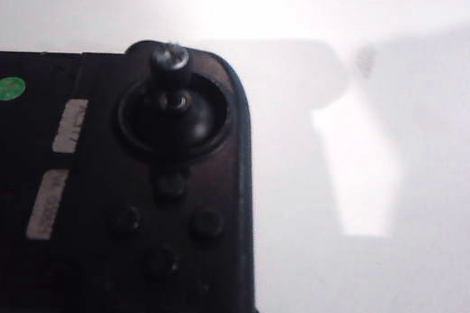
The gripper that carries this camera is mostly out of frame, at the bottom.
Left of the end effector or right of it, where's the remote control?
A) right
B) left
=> B)
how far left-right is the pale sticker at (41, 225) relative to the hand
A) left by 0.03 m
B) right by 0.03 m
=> A)
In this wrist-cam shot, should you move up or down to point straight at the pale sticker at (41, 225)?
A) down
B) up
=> B)
